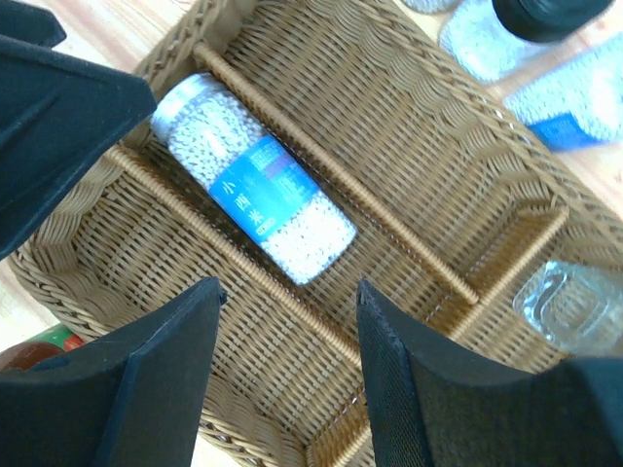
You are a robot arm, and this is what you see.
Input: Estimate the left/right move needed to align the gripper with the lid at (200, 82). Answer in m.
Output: 0.059 m to the left.
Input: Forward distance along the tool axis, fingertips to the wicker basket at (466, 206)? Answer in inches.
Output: 5.9 in.
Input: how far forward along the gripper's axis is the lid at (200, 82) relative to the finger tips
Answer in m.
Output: 0.162 m.
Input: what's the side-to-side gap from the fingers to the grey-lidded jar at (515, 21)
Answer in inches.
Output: 5.1 in to the right.
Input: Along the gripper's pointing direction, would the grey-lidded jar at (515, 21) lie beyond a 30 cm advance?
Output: No.
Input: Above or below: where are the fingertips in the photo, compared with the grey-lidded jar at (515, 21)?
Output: Below.
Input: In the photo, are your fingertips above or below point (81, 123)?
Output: Below.
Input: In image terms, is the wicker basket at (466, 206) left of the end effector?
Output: No.
